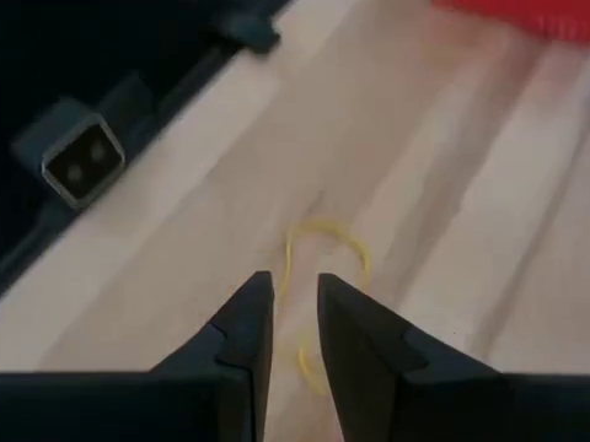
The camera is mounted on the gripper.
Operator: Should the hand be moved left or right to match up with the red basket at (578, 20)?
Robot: To center on the red basket at (578, 20), the arm must translate right.
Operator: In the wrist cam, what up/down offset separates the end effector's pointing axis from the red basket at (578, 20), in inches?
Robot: In the tool frame, the up-or-down offset from the tool line to the red basket at (578, 20) is 3.6 inches up.
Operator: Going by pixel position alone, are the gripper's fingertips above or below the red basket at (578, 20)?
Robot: The gripper's fingertips appear below the red basket at (578, 20) in the photo.
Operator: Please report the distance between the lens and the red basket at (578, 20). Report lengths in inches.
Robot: The range from the camera to the red basket at (578, 20) is 10.6 inches.
